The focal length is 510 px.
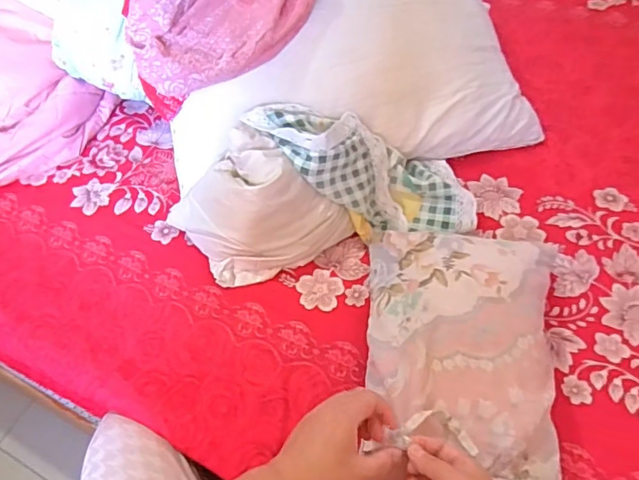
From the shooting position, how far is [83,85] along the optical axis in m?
0.928

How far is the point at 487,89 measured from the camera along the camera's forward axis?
0.878 m

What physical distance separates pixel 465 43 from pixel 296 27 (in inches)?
12.02

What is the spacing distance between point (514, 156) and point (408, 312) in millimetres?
418

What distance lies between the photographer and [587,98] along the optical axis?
39.48 inches

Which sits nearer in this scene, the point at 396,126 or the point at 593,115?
the point at 396,126

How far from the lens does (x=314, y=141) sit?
0.721 meters

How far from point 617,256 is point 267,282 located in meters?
0.519

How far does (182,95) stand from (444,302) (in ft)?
1.580

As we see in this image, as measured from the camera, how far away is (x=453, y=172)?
0.884m

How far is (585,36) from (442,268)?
0.736 meters

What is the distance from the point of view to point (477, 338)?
636 mm

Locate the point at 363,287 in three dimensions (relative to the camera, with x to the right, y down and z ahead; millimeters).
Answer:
(64, 69, 779)

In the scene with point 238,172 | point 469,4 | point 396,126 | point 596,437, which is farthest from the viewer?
point 469,4

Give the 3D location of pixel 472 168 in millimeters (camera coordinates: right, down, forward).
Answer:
(264, -126, 915)

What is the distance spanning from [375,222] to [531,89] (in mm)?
465

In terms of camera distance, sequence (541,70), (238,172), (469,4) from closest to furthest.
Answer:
1. (238,172)
2. (469,4)
3. (541,70)

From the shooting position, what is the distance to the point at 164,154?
0.941m

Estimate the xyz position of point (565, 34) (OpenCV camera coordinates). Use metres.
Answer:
(0.518, -0.436, 1.114)

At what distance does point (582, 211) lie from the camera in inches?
33.45

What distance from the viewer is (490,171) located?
0.907 meters

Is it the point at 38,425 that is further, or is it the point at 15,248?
the point at 38,425

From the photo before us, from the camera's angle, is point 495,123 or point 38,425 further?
point 38,425
